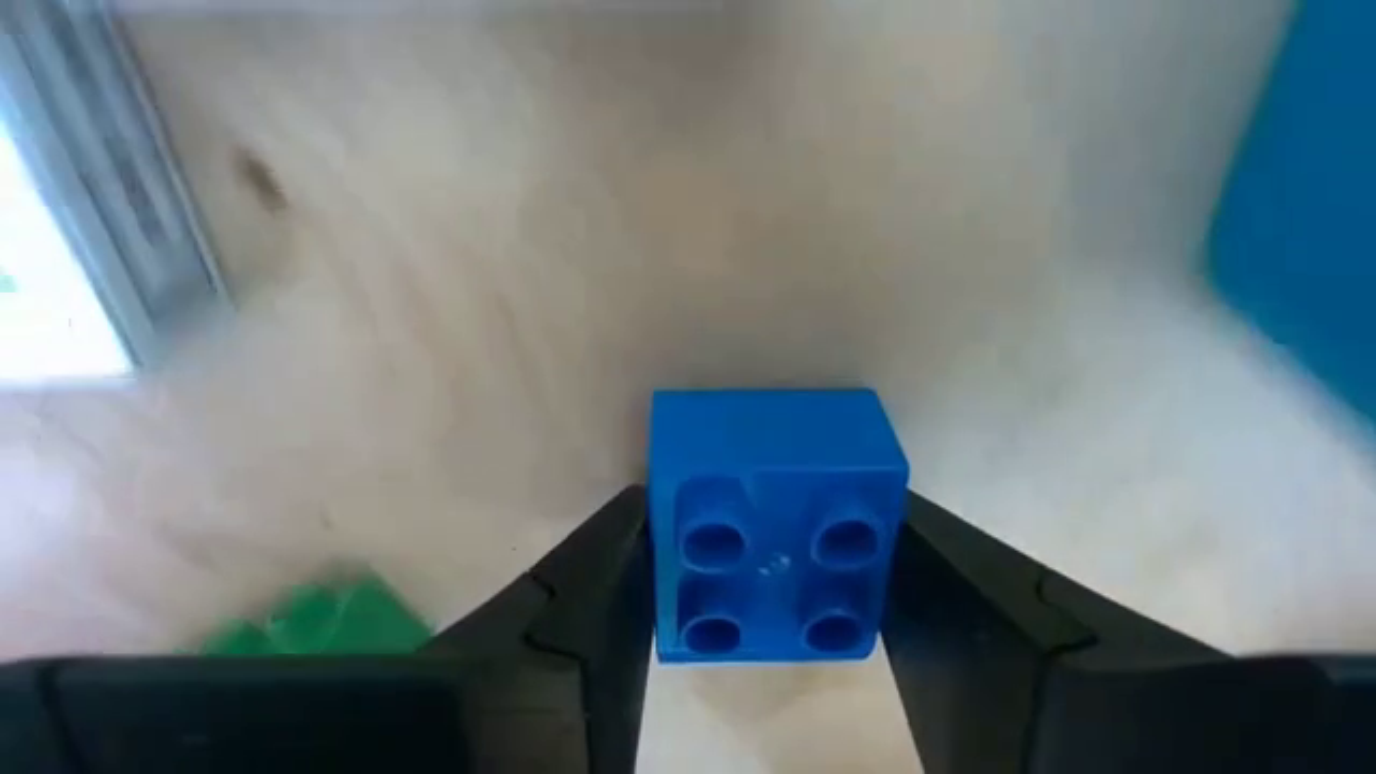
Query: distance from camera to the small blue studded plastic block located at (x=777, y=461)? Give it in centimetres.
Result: The camera is 8.5 centimetres from the small blue studded plastic block located at (x=777, y=461).
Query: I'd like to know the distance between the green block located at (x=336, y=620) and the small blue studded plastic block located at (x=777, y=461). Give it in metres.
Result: 0.079 metres or so.
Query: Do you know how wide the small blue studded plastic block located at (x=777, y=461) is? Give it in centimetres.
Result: Roughly 3.1 centimetres.
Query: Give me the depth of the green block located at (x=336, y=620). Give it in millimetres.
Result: Maybe 113 millimetres.
